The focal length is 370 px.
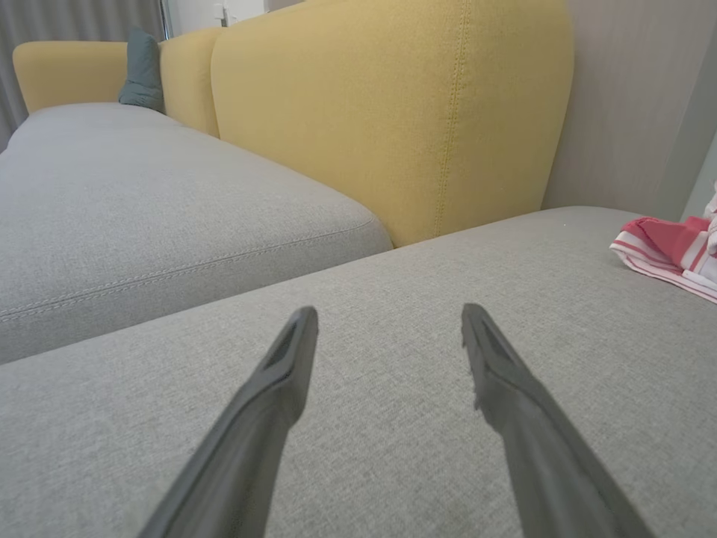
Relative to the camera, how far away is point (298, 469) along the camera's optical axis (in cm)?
14.3

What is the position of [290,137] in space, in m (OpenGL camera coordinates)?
(-0.155, 0.305, -0.870)

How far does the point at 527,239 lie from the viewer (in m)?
0.383

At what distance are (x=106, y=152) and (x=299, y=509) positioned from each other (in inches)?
35.05

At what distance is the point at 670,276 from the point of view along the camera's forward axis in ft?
0.920

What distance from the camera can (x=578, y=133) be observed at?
0.627 metres

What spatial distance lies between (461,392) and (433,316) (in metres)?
0.069

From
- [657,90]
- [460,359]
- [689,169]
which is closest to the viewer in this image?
[460,359]

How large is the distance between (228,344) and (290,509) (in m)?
0.118

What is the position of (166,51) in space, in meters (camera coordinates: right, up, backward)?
(-0.858, 0.976, -1.708)

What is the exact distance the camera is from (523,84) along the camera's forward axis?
51.7 cm

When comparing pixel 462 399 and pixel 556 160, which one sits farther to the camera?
pixel 556 160

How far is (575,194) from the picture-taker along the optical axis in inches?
25.81

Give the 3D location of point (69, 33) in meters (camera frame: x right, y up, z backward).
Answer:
(-2.042, 1.666, -2.672)

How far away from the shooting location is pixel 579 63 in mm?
600

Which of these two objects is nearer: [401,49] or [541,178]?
[401,49]

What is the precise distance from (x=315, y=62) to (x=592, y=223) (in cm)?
57.7

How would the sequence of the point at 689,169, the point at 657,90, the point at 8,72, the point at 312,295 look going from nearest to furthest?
the point at 312,295 < the point at 657,90 < the point at 689,169 < the point at 8,72

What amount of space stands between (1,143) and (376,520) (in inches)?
145.69

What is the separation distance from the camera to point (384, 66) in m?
0.559

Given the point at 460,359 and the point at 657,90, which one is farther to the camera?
the point at 657,90

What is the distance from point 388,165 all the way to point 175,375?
47.8 centimetres

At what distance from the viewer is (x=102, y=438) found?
0.535 ft
